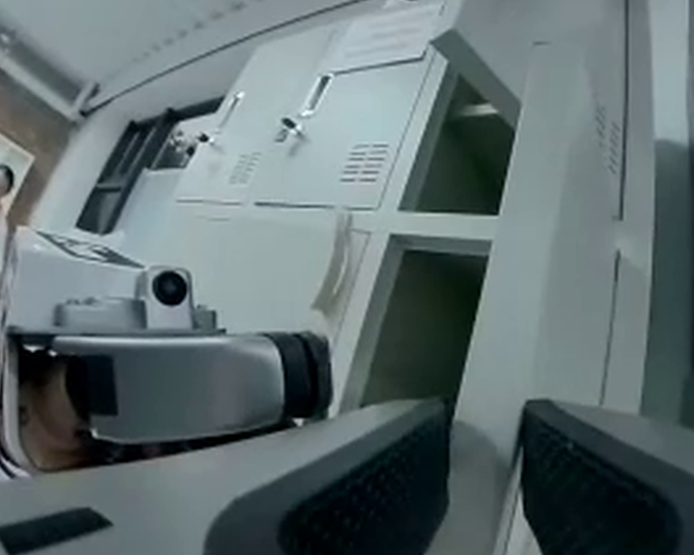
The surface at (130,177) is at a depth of 128.2 inches.
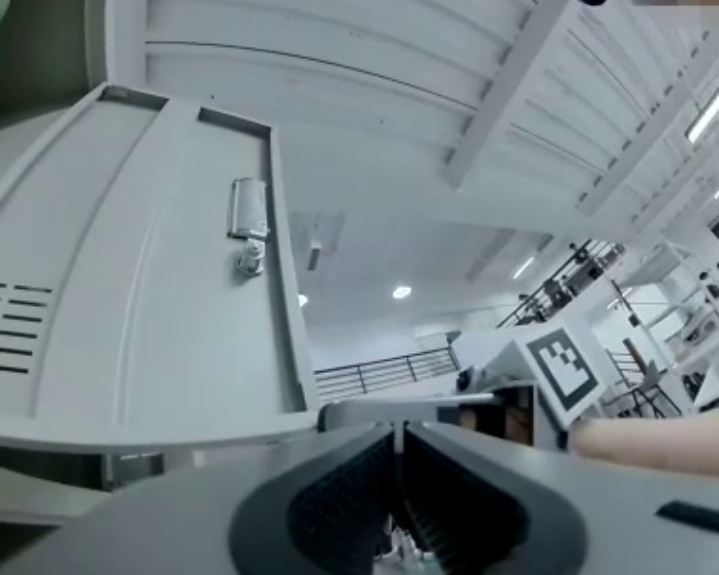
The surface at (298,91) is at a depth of 48.9 inches.
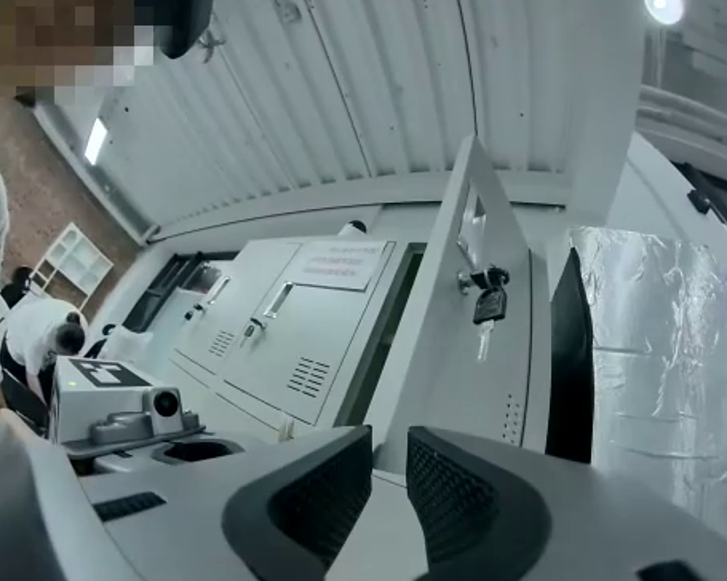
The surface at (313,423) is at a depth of 13.4 inches.
